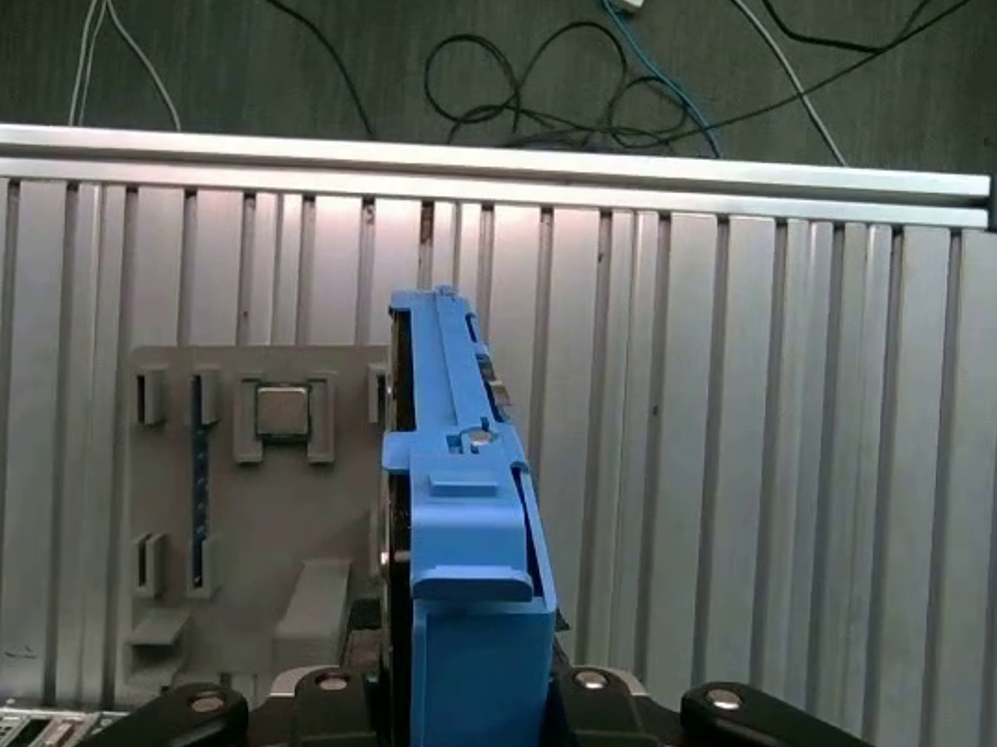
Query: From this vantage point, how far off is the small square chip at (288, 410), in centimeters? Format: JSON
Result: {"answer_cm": 47.4}
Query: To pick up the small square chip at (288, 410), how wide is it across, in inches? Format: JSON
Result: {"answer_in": 1.3}
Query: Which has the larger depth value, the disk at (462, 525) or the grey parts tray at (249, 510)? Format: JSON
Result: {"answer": "grey parts tray"}
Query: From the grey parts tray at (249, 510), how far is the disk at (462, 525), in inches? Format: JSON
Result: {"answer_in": 15.9}
